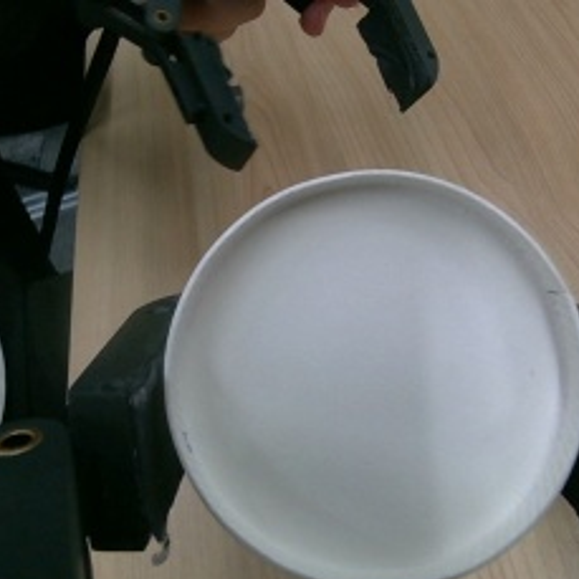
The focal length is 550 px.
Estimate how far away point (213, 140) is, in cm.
17.6
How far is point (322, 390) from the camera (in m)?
0.08
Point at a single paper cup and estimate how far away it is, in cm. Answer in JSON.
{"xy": [380, 380], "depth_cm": 7.6}
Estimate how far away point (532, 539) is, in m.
0.21
